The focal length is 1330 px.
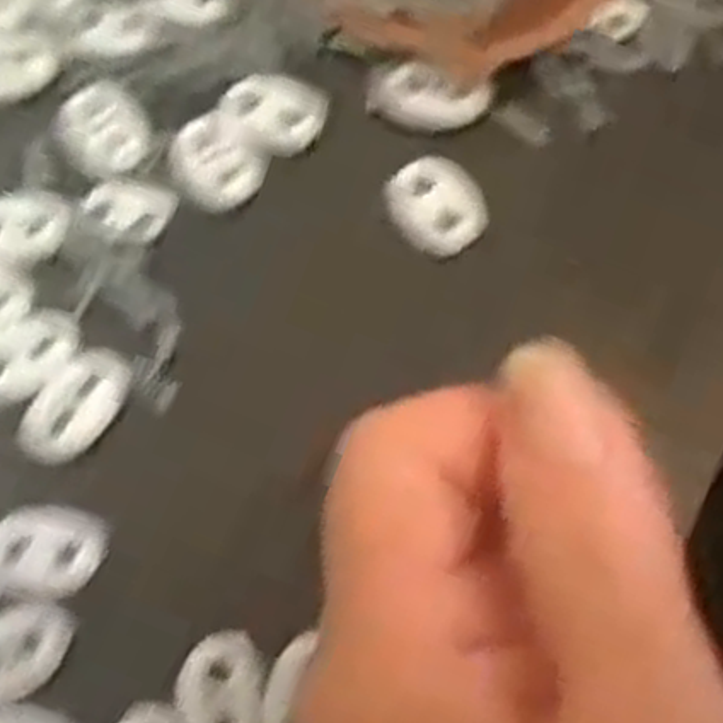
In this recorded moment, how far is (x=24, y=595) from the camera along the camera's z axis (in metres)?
0.266

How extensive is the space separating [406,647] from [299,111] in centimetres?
14.5

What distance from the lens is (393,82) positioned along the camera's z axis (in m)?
0.298

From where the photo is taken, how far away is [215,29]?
0.305 meters

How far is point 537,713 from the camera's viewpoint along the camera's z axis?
0.608 ft

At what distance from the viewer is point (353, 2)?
0.997 ft

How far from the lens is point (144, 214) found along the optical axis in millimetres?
294

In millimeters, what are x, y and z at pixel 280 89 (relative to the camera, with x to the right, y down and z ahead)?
(-18, -61, 297)

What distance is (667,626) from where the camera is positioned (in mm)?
183

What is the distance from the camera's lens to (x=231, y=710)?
0.256 metres

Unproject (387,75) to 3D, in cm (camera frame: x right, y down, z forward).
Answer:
(0.6, -6.5, 29.9)

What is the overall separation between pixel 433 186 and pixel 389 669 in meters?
0.129

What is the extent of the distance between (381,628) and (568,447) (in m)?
0.037

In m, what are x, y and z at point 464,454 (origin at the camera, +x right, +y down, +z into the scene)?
(0.016, 0.014, 0.207)

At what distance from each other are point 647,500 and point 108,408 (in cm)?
12.8

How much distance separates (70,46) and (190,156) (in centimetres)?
4.1

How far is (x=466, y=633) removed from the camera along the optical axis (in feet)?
0.628
